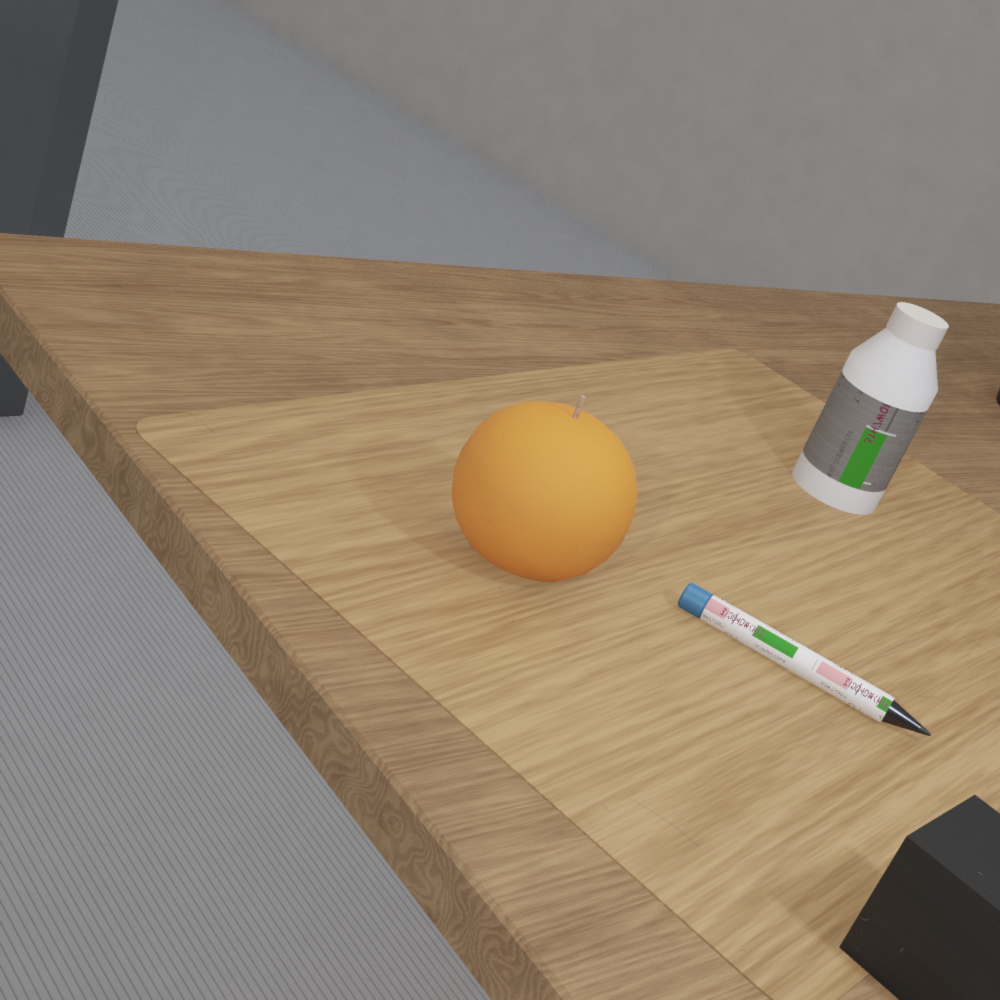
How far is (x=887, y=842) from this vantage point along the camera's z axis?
588 mm

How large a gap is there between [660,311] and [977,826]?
1.938ft

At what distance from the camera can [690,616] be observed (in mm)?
691

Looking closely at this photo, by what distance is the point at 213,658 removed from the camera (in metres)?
1.713

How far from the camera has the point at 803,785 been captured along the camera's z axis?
0.603m

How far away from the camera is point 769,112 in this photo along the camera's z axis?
336.8 centimetres

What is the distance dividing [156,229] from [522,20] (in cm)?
139.4

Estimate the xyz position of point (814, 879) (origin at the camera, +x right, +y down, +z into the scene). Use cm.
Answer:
(11.3, 13.6, 55.2)

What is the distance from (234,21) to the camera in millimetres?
4254

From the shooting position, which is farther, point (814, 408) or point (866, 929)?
point (814, 408)

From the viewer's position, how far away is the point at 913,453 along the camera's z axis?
0.985m

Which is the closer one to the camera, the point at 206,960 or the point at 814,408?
the point at 814,408

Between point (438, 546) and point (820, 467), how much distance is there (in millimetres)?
282

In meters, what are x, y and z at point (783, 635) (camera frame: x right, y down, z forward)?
(0.125, 0.060, 0.678)

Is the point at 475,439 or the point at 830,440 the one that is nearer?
the point at 475,439

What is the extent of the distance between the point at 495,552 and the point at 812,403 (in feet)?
1.378

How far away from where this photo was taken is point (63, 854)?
138.5 centimetres
